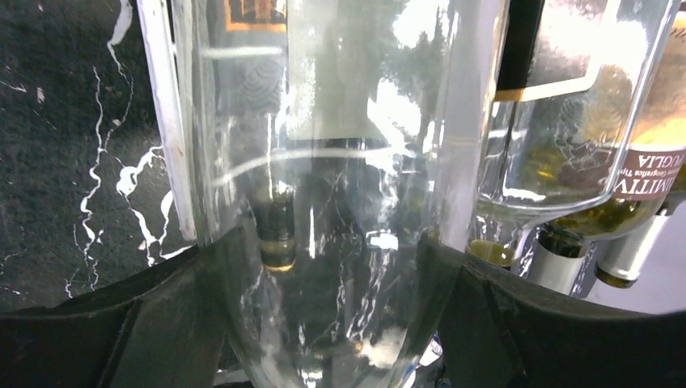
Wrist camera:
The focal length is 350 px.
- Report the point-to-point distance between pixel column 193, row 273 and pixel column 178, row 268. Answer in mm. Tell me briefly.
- Best guess: 4 millimeters.
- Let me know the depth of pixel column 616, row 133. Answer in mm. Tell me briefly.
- It's roughly 132 millimeters from the lens.
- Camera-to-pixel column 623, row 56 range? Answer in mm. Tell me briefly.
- It's roughly 119 millimeters from the lens.
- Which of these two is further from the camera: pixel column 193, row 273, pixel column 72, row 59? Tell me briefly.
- Pixel column 72, row 59 is further.
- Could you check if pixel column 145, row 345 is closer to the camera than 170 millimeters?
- Yes.
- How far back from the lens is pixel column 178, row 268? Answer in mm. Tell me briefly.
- It's roughly 99 millimeters from the lens.
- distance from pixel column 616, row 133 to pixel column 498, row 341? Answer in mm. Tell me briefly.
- About 104 millimeters.
